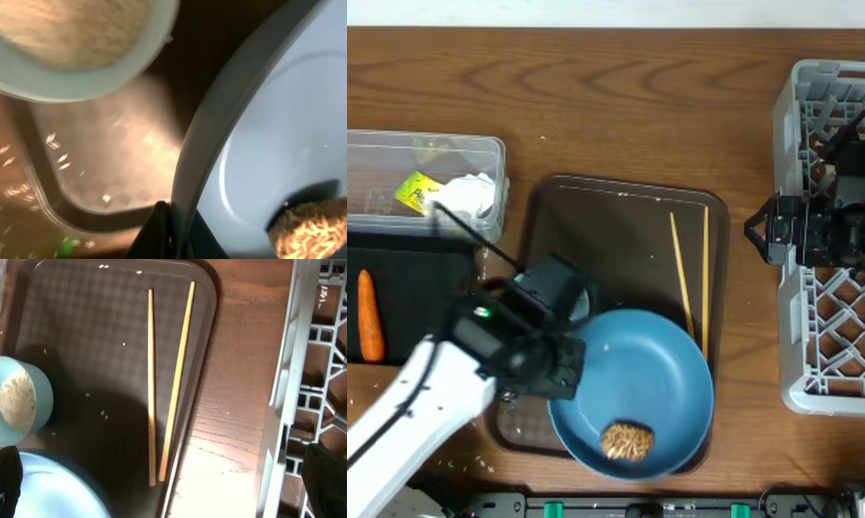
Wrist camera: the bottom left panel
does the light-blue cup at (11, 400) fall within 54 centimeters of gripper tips Yep.
